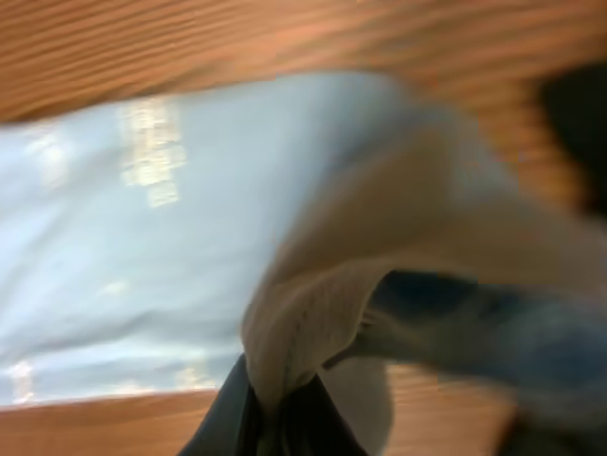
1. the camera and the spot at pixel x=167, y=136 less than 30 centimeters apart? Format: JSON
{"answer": true}
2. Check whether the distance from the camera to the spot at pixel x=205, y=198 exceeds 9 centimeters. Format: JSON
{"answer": true}
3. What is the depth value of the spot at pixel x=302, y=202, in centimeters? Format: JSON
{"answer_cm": 21.9}
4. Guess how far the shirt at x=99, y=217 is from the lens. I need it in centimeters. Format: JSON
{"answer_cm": 22.9}
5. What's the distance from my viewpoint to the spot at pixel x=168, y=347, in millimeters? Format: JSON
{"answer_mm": 253}
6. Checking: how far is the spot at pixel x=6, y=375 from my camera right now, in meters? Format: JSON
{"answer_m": 0.268}
